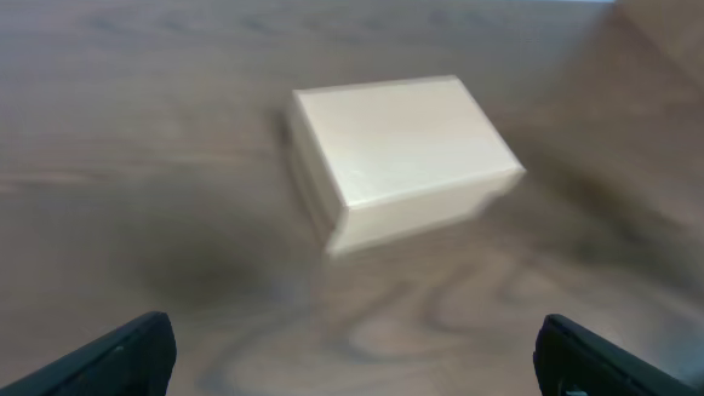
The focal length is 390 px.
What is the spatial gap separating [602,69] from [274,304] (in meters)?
0.752

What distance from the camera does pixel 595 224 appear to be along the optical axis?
0.514 meters

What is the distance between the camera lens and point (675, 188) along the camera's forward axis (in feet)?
1.953

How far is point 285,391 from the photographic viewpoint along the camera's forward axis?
326 millimetres

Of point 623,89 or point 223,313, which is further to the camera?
point 623,89

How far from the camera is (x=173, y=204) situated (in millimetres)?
392

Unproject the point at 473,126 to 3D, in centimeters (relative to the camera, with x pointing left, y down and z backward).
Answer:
(-12.5, -7.4, -40.5)

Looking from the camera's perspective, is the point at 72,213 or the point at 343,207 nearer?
the point at 343,207

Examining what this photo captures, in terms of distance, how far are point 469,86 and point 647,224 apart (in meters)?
0.317

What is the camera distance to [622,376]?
6.6 cm

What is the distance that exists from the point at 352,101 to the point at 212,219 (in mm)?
181

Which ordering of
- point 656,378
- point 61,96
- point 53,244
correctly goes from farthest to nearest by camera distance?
1. point 61,96
2. point 53,244
3. point 656,378

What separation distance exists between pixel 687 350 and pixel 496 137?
330mm

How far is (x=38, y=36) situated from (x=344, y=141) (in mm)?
414

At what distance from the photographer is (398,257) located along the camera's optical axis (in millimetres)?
419

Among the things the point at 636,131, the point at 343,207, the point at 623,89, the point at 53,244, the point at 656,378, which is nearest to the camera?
the point at 656,378

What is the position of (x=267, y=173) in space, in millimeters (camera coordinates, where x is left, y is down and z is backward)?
(94, -27, -437)

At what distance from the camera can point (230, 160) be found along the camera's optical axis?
43.6 cm

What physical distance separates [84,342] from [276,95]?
0.337 metres

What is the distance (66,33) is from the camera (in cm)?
48.0

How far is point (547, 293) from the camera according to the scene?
43.8 cm

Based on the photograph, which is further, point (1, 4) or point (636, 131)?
point (636, 131)

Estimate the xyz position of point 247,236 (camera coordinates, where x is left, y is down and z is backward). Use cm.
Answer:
(10.4, 3.8, -39.1)
